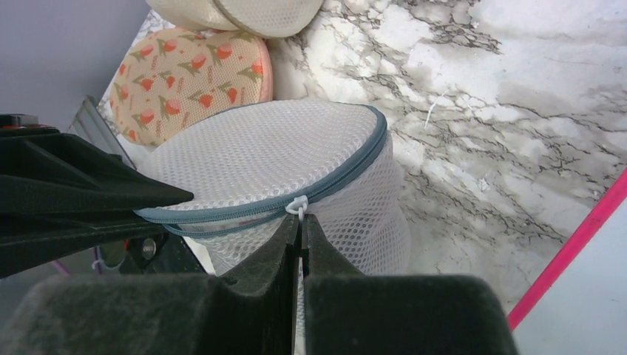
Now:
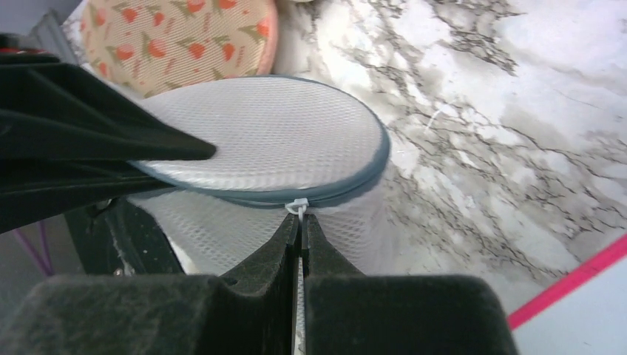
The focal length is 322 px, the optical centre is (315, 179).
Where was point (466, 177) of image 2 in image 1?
[475, 161]
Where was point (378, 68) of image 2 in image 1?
[369, 78]
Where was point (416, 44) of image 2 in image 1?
[400, 48]
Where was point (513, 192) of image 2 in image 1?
[525, 166]
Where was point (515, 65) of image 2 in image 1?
[499, 43]
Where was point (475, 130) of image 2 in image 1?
[474, 114]
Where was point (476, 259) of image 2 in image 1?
[503, 241]
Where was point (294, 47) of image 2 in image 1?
[290, 77]
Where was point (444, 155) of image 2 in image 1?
[448, 145]
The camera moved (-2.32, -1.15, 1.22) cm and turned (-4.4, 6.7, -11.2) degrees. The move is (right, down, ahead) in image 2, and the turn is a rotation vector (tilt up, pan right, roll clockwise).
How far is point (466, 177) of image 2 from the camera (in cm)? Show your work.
Same point in image 1: (475, 161)
Lens distortion: small
With the camera's turn undone = (475, 161) rotated by (4.4, -6.7, 11.2) degrees = (434, 164)
Parallax in x = 434 − 466 = -32 px
Pixels from centre = 434 − 315 = 119 px
Depth = (focal length × move right − pixels from centre × move ahead) ÷ parallax = (322 × (-2.32) − 119 × 1.22) ÷ (-32) = (-747.04 − 145.18) ÷ (-32) = -892.22 ÷ (-32) = 27.9 cm
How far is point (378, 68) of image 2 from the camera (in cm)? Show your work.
Same point in image 1: (369, 78)
Lens distortion: small
With the camera's turn undone = (369, 78) rotated by (4.4, -6.7, 11.2) degrees = (353, 61)
Parallax in x = 353 − 378 = -25 px
Pixels from centre = 353 − 315 = 38 px
Depth = (focal length × move right − pixels from centre × move ahead) ÷ parallax = (322 × (-2.32) − 38 × 1.22) ÷ (-25) = (-747.04 − 46.36) ÷ (-25) = -793.4 ÷ (-25) = 31.7 cm
